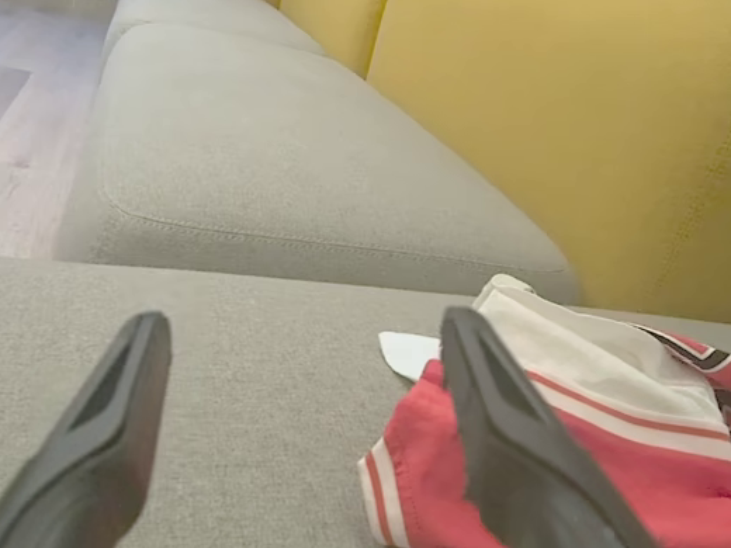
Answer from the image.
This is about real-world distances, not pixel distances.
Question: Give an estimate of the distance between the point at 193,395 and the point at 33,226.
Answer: ~99.3 centimeters

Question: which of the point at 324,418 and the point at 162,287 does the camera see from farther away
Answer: The point at 162,287

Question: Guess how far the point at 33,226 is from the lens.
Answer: ~117.6 centimeters

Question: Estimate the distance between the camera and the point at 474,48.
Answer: ~113.4 centimeters

